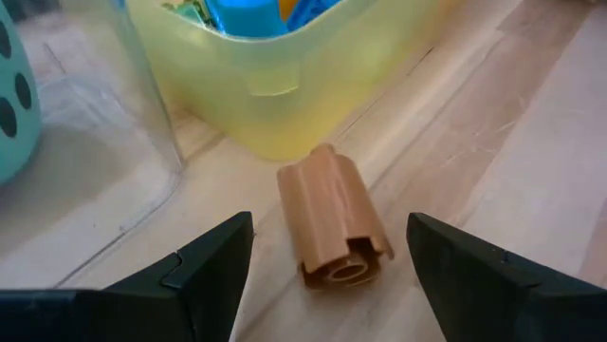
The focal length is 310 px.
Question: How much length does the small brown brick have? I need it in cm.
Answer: Around 4.7 centimetres long.

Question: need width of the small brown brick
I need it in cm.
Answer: Somewhere near 2.9 centimetres.

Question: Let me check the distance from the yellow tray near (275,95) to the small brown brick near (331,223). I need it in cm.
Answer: Looks like 5.6 centimetres.

